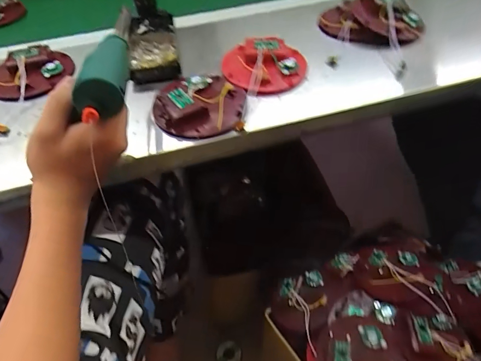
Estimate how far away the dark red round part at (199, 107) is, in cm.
44.6
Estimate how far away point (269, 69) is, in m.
0.47
